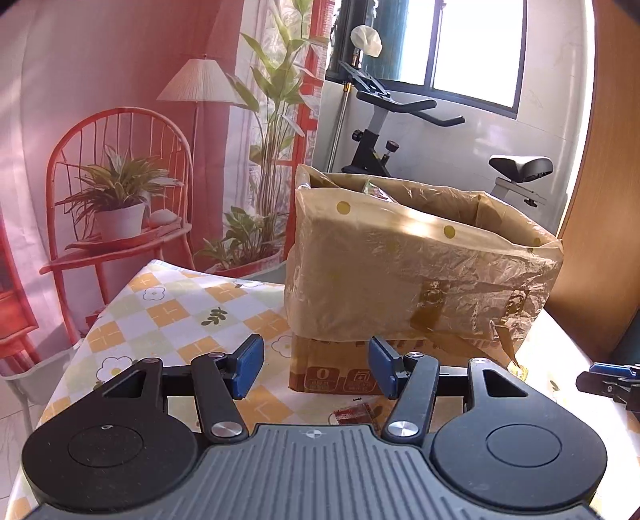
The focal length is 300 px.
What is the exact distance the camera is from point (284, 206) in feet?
3.509

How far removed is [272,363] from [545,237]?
0.376m

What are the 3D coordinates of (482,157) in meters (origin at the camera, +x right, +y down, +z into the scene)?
(0.716, -0.483, 1.069)

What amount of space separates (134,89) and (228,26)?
30.7 centimetres

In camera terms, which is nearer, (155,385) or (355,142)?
(155,385)

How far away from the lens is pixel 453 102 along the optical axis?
1.075 metres

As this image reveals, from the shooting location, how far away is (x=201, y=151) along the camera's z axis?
2.389 feet

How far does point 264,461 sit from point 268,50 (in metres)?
0.962

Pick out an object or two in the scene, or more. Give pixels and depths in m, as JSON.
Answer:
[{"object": "checked floral tablecloth", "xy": [168, 312], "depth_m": 0.417}, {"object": "crinkled plastic bag", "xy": [400, 272], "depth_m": 0.245}]

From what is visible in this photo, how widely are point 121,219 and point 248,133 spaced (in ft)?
1.453

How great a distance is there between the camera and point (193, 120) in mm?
663

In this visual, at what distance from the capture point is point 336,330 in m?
0.275

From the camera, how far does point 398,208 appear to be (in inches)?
8.71

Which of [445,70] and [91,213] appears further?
[445,70]

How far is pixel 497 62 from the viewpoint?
96.2 cm

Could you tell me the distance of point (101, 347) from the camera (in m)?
0.326

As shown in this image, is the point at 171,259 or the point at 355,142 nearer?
the point at 171,259

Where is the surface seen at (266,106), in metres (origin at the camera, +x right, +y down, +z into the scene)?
(-0.148, -0.503, 0.813)
